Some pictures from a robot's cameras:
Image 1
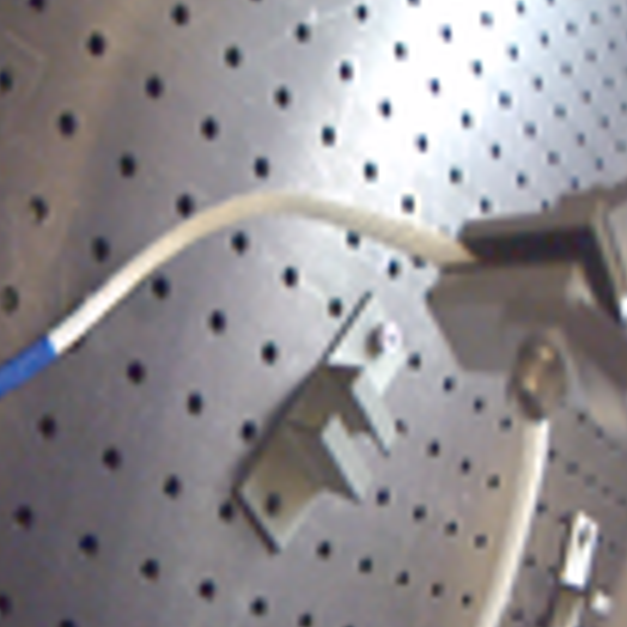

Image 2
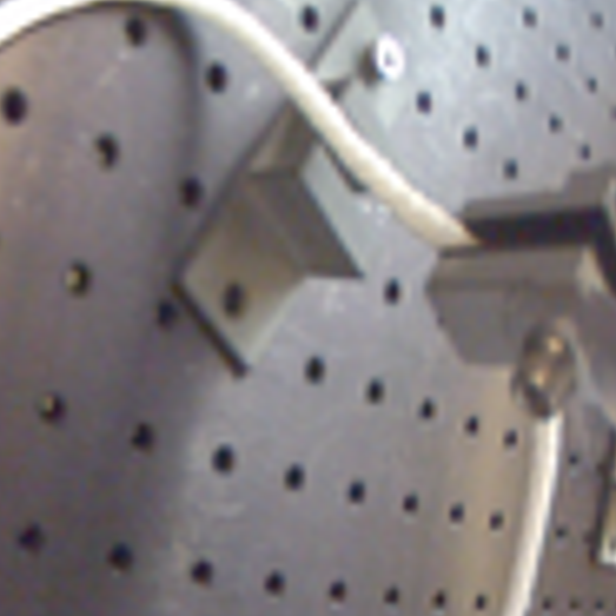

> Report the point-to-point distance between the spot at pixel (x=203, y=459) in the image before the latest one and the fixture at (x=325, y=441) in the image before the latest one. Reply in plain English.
It comes to 4.6 cm.
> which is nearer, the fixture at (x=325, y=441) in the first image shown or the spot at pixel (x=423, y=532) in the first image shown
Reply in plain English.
That would be the fixture at (x=325, y=441) in the first image shown.
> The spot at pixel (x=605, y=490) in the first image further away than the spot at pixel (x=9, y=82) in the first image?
yes
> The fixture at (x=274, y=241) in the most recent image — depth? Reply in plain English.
Approximately 19.1 cm.
